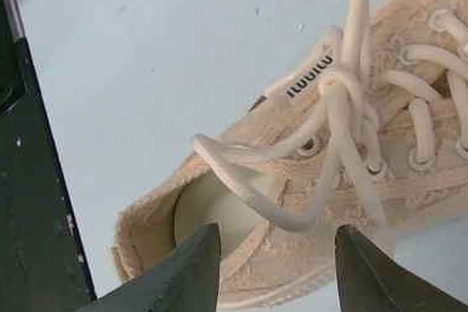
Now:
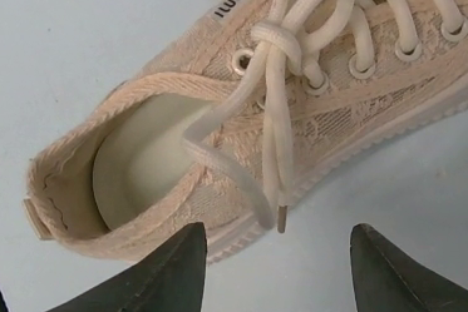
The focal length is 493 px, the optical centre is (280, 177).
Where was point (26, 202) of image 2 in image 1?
[113, 250]
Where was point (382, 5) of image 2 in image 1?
[447, 100]
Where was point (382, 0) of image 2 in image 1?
[448, 95]
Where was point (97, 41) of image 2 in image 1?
[193, 85]
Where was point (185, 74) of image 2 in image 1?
[252, 149]
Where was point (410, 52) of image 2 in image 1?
out of view
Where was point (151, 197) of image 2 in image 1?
[222, 243]
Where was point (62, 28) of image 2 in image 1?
[165, 69]
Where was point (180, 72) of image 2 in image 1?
[248, 146]
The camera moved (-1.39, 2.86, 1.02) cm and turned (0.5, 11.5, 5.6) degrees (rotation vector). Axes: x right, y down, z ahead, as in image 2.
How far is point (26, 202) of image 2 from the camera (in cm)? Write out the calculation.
Match in image 1: (113, 250)
Lens distortion: small
With the camera's turn undone = (113, 250) rotated by (-0.5, -11.5, -5.6) degrees = (2, 284)
Shift in y = 284 - 202 = 82 px
Pixels from centre = 284 - 177 = 107 px
Depth = (focal length * move down - pixels from centre * move ahead) / shift = (493 * 2.86 - 107 * 1.02) / 82 = (1409.98 - 109.14) / 82 = 1300.84 / 82 = 15.9 cm
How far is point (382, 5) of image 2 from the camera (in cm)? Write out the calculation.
Match in image 1: (447, 100)
Lens distortion: small
With the camera's turn undone = (447, 100) rotated by (-0.5, -11.5, -5.6) degrees = (335, 97)
Shift in y = 97 - 5 = 92 px
Pixels from centre = 97 - 177 = -80 px
Depth = (focal length * move down - pixels from centre * move ahead) / shift = (493 * 2.86 - (-80) * 1.02) / 92 = (1409.98 - (-81.6)) / 92 = 1491.58 / 92 = 16.2 cm
